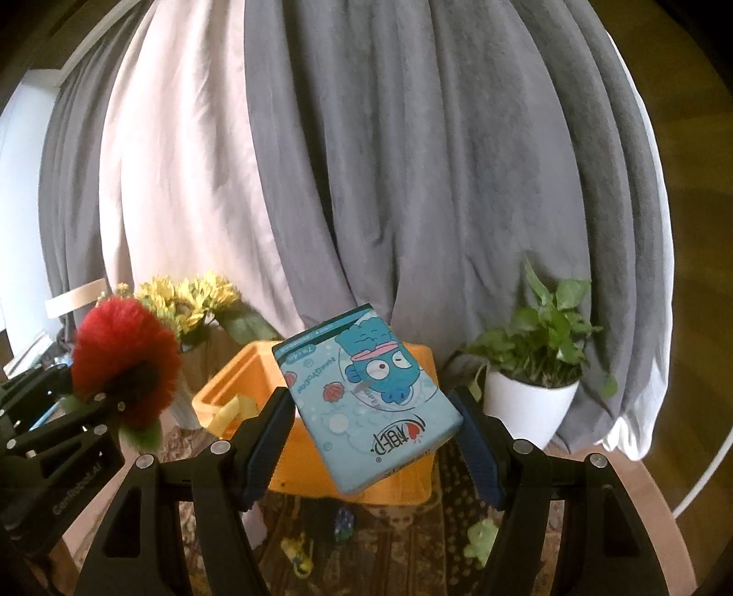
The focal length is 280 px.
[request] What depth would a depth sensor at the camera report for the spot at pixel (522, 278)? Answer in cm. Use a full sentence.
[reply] In this image, the depth of the spot at pixel (522, 278) is roughly 38.8 centimeters.
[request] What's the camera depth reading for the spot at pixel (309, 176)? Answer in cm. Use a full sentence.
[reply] As far as I can tell, the spot at pixel (309, 176) is 37.1 centimeters from the camera.
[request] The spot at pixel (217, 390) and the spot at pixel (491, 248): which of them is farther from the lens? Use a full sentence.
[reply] Ranking the spot at pixel (217, 390) and the spot at pixel (491, 248) by depth, the farther comes out as the spot at pixel (491, 248).
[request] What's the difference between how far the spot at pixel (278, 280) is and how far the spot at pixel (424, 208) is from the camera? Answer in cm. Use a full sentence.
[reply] Depth-wise, the spot at pixel (278, 280) exceeds the spot at pixel (424, 208) by 18.7 centimeters.
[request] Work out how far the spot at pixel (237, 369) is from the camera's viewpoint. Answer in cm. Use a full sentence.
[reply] As far as I can tell, the spot at pixel (237, 369) is 37.6 centimeters from the camera.
